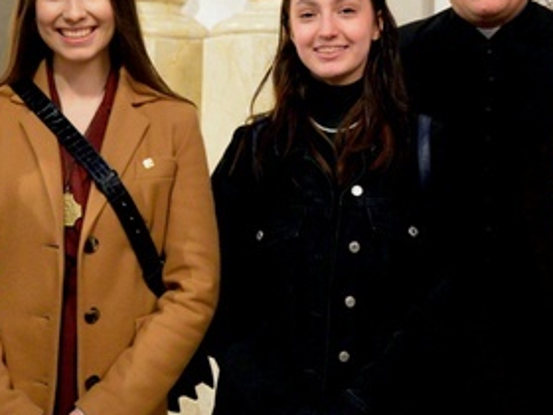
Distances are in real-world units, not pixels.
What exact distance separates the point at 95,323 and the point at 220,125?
8.30ft

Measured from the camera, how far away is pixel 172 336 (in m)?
2.74

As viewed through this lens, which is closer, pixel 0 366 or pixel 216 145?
pixel 0 366

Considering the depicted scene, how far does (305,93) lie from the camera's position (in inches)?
114

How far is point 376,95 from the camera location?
285 cm

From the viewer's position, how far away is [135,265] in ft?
9.19

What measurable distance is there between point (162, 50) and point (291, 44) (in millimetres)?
2465

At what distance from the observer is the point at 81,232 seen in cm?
278

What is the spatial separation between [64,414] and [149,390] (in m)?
0.18

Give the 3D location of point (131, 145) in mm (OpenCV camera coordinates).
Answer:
(-272, -116, 2826)

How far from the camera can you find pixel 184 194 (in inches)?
112

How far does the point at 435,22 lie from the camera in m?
3.37

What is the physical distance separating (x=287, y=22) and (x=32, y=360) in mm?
800

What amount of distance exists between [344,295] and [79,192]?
0.53 m

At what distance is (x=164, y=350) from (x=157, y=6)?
2.81 m

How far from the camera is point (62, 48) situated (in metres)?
2.83

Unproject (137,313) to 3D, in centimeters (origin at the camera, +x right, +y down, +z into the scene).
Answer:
(-26, 20, 280)

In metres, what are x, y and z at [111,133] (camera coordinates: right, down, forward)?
(-0.31, -0.14, 2.84)

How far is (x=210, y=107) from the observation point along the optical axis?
5295 mm
